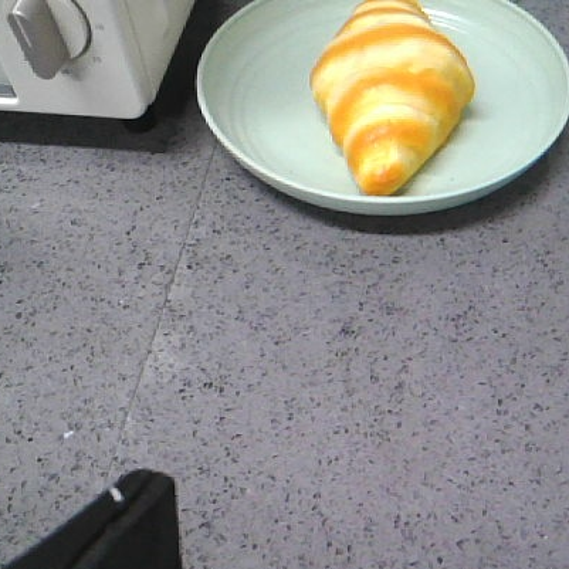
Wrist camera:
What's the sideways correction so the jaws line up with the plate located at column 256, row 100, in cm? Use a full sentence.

The lateral move that lines the hand up with the plate located at column 256, row 100 is 6.5 centimetres to the left.

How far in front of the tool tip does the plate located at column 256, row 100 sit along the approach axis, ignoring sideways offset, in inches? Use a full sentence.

Projected onto the approach axis, the distance from the fingertips to the plate located at column 256, row 100 comes to 12.2 inches.

